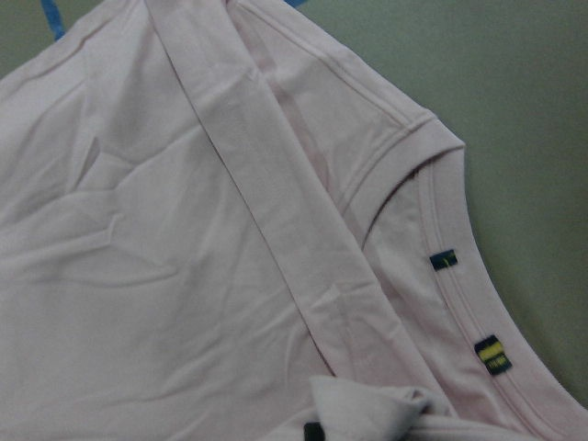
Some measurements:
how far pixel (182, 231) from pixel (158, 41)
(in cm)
Roughly 11.8 cm in a straight line.
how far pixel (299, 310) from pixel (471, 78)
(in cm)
Roughly 15.3 cm in a straight line.
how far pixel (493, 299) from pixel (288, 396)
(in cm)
Roughly 11.8 cm in a straight line.
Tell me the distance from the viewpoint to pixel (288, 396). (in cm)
Close to 22.9 cm.
